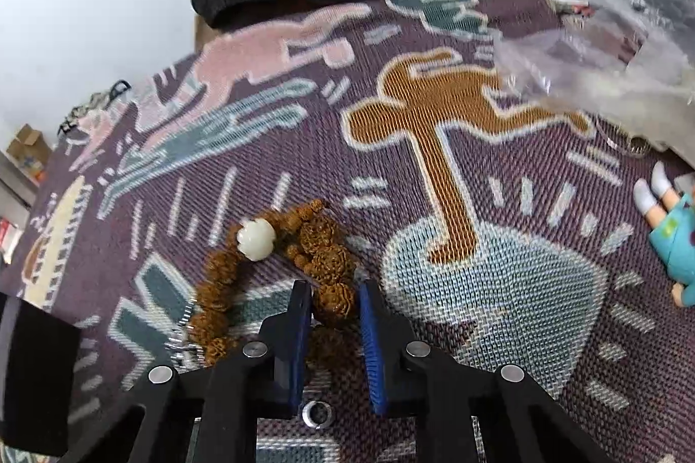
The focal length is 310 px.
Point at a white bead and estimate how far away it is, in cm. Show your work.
Position in the image: (255, 239)
Edges: (241, 253), (270, 224)
Size in the image = √((270 − 241)² + (253 − 224)²) = 41 px
Real size ≈ 1.9 cm
Distance from the camera = focal length × real size / size in the image = 310 × 1.9 / 41 = 14.4 cm
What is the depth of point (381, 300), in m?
0.105
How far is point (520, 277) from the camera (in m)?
0.122
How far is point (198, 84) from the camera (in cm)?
32.0
